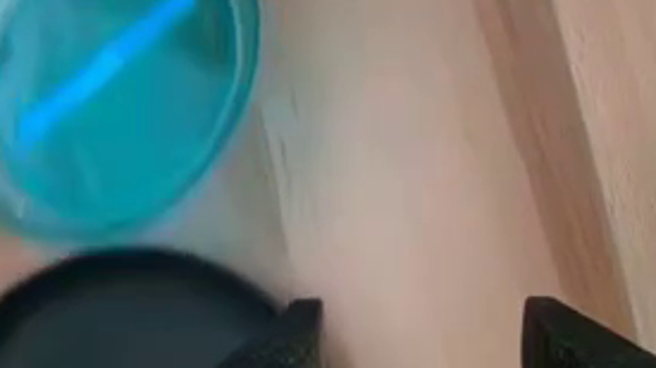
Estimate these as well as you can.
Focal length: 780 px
Is distance camera to the spot at pixel column 58, row 15 smaller than 30 in? Format: JSON Answer: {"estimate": true}
How far is the spot at pixel column 199, row 13 from me, looking through this camera in inches? Format: JSON Answer: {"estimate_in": 14.7}
Is the distance from the camera to the spot at pixel column 619, row 130 greater than the distance to the spot at pixel column 437, row 340? Format: JSON Answer: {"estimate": false}
Less than 21 in from the camera: is that where the spot at pixel column 194, row 323 is? Format: JSON Answer: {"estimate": true}
